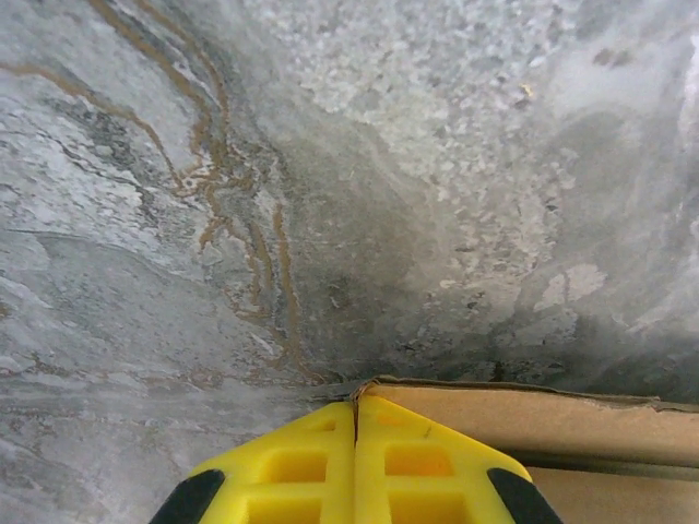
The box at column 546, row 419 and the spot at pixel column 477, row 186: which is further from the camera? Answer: the box at column 546, row 419
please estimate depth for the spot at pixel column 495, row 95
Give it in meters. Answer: 0.064 m
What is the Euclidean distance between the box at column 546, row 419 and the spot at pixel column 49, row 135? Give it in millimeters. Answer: 137 mm
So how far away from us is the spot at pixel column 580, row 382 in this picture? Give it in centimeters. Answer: 12.5 cm
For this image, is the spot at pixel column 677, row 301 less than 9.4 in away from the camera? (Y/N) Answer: Y
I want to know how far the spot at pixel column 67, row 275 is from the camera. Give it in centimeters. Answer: 9.5 cm
